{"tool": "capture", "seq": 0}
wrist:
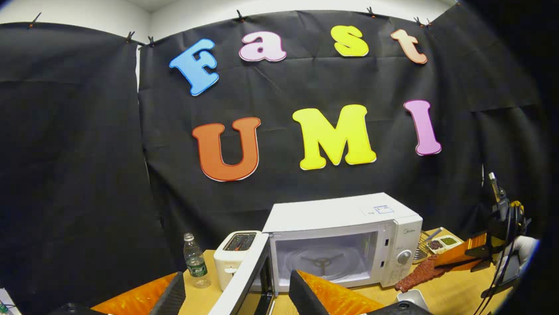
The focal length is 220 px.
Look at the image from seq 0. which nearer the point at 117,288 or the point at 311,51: point at 117,288
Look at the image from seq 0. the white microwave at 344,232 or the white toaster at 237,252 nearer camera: white microwave
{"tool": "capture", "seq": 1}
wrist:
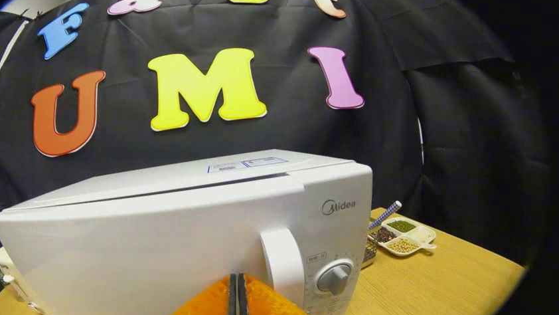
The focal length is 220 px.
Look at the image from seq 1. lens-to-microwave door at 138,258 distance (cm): 10.6
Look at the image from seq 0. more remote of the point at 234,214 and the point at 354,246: point at 234,214
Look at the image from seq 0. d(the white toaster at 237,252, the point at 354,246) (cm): 37.6
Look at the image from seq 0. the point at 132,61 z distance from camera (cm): 77.8
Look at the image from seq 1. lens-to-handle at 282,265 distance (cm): 11.4
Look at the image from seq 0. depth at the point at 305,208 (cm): 60.4
